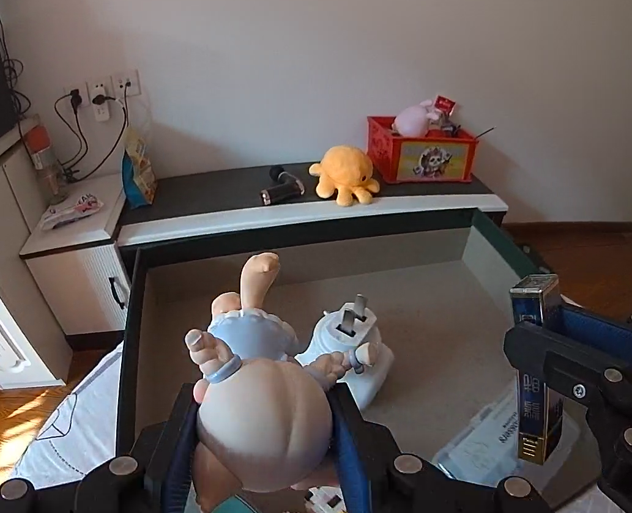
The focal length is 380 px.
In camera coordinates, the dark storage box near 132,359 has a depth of 7.2 in.
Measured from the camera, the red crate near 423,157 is 45.0 in away.
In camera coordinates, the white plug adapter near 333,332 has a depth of 7.5 in.
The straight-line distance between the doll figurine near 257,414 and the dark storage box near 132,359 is 5.2 in.
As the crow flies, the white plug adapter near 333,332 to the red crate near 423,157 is 42.1 in.
